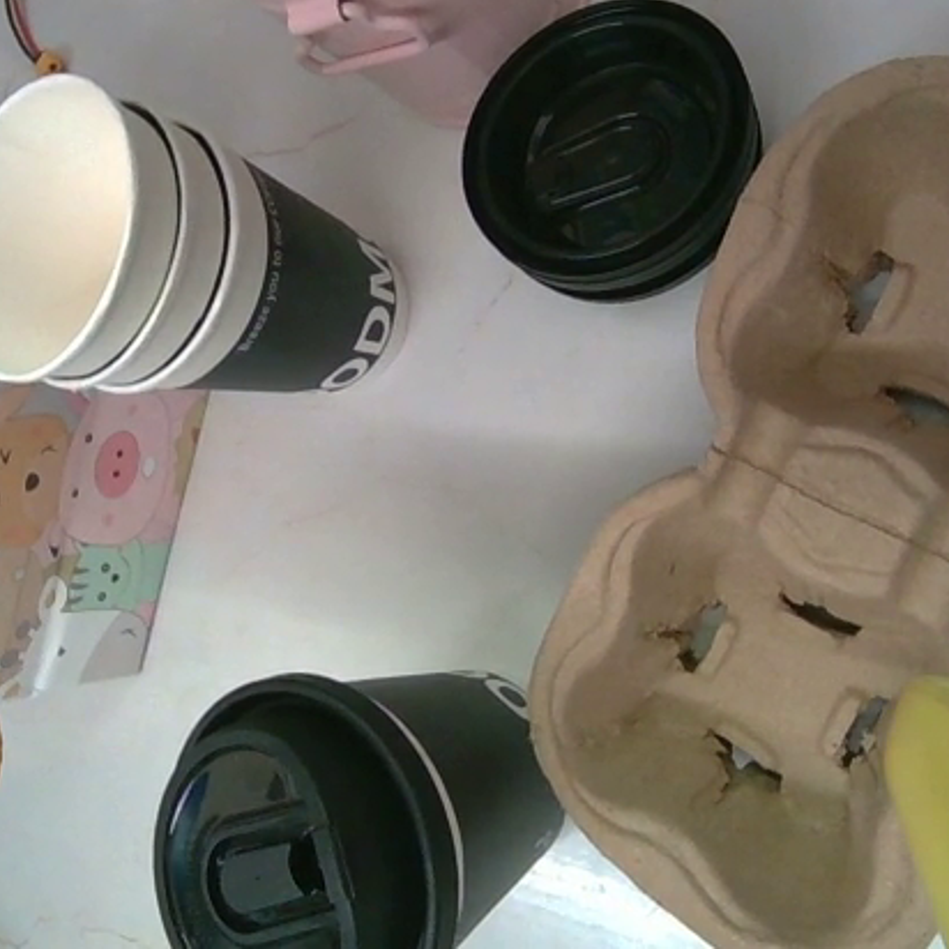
sideways offset the black lid near (252, 858) vs gripper
Use mm.
Answer: For the black lid near (252, 858): 44 mm left.
Given the gripper's current pointing direction, how far ahead of the fingertips is the black lid near (252, 858) in mm?
Answer: Looks like 72 mm.
How big a vertical shift, in the gripper's frame, aims the gripper at the black lid near (252, 858) in mm?
Answer: Roughly 121 mm down.
